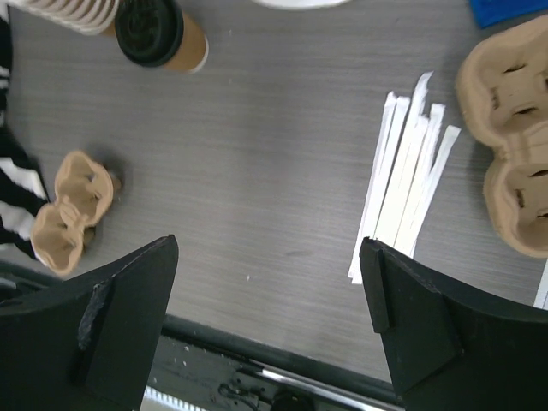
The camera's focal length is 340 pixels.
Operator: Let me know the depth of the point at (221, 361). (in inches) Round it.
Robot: about 21 in
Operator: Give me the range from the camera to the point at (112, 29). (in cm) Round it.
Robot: about 43 cm
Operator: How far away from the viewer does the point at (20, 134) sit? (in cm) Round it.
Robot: about 60 cm
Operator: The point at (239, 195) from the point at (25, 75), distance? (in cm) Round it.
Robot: about 45 cm
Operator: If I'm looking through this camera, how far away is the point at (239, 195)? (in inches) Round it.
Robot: about 19 in
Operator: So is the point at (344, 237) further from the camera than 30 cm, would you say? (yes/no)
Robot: yes
